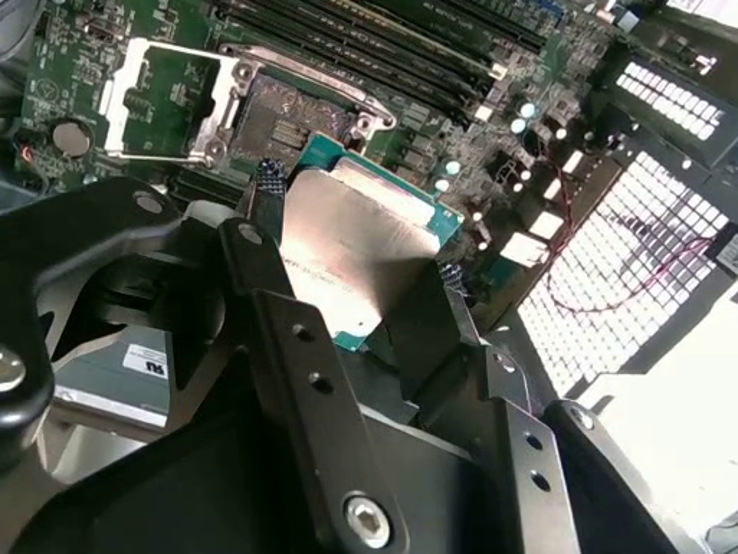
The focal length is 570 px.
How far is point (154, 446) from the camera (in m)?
0.067
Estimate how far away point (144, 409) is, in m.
0.238
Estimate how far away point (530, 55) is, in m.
0.297
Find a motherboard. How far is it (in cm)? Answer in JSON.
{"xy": [210, 72], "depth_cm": 30.5}
